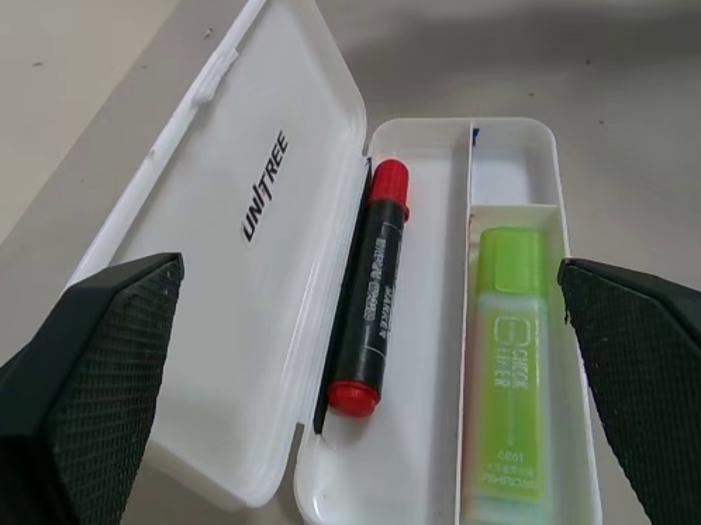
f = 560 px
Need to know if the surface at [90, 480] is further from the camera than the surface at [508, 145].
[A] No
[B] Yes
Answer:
A
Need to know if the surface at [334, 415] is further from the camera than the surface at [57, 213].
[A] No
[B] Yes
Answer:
A
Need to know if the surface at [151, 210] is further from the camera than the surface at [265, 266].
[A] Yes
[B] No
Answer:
B
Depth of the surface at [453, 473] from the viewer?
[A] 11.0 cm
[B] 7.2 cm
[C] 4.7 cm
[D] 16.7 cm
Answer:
D
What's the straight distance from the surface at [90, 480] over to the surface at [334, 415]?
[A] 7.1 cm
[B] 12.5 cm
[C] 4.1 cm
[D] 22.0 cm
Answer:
B
